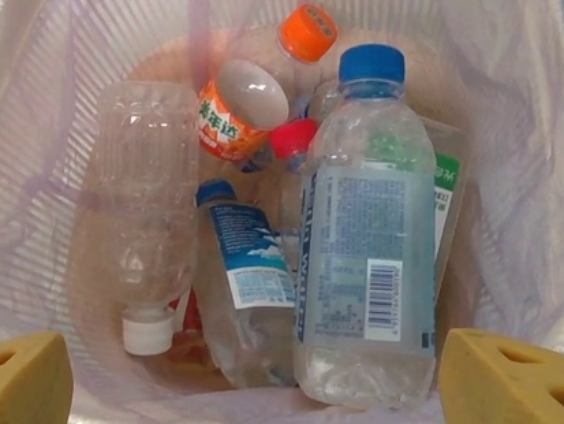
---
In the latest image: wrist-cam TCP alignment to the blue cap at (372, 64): right 0.056 m; up 0.000 m
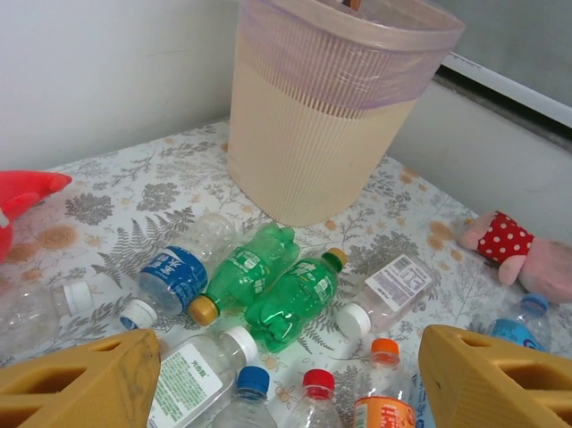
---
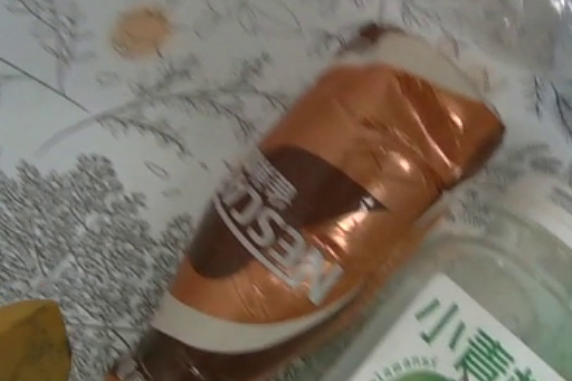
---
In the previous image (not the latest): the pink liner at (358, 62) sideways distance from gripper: right 0.067 m
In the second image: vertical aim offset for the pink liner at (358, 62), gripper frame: up 0.059 m
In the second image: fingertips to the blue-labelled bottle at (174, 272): 0.294 m
